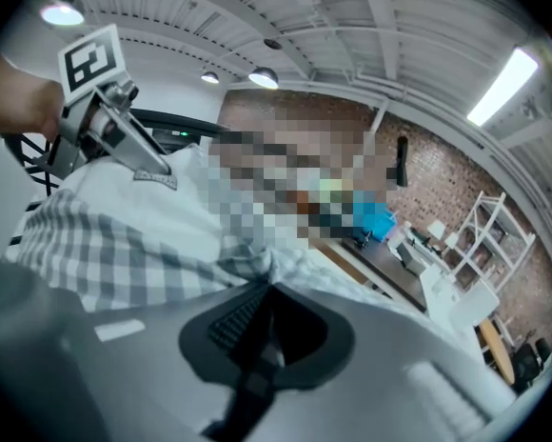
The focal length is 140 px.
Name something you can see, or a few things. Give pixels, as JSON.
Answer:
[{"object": "pillowcase", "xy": [108, 253]}]

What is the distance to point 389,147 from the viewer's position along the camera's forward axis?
1917mm

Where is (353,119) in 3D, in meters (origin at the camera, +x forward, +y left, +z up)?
(2.189, -1.498, 1.910)

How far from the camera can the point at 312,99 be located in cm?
259.2

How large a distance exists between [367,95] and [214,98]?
5463 millimetres

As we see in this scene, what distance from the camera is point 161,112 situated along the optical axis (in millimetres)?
430

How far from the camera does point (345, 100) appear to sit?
217.0 cm

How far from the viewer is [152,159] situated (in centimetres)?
11.2

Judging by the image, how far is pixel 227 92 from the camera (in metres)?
4.488

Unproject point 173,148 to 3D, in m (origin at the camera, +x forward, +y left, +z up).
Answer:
(4.662, 4.167, 2.938)

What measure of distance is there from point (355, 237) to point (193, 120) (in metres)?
0.966

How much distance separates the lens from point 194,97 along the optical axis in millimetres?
3752

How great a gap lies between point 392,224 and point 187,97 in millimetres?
6513

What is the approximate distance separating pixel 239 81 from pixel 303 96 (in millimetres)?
3452

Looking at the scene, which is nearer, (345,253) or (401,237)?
(345,253)

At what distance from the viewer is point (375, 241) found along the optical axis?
0.745 meters
